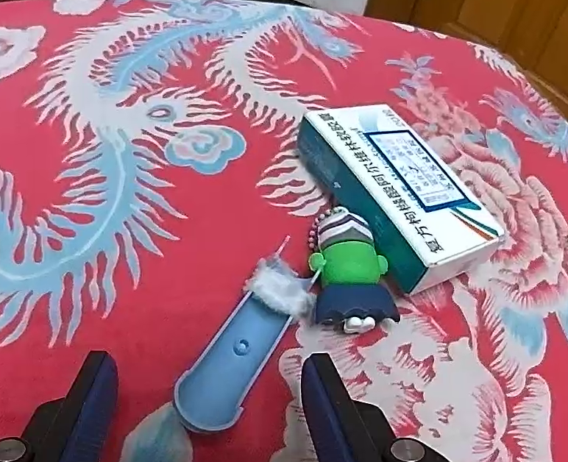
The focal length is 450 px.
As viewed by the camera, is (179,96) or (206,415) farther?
(179,96)

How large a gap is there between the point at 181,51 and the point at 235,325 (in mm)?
185

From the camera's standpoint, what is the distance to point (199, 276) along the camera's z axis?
0.161m

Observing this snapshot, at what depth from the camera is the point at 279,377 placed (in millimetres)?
143

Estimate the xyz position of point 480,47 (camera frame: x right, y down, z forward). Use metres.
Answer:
(0.193, -0.174, 0.383)

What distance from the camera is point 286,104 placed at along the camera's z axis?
238mm

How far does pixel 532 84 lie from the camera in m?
0.358

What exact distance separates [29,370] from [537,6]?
160.4 centimetres

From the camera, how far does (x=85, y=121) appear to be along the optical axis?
0.199m

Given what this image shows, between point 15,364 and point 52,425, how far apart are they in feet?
0.192

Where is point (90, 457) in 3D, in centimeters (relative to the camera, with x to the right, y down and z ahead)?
(-4.2, 5.1, 8.6)

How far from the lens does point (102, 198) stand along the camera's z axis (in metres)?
0.173

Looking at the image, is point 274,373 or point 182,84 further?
point 182,84

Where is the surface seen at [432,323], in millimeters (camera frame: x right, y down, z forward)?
(60, 35, 171)

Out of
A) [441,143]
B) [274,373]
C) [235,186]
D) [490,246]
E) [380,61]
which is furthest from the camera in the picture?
[380,61]

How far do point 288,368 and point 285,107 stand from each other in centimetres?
14.4

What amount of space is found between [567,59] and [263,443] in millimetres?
1588

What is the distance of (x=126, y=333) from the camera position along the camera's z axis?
5.51 inches

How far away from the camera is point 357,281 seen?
155mm

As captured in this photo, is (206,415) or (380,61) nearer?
(206,415)

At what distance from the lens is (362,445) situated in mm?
82

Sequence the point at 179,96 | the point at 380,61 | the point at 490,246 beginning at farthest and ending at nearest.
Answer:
the point at 380,61 > the point at 179,96 > the point at 490,246

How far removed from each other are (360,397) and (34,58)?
0.810 ft
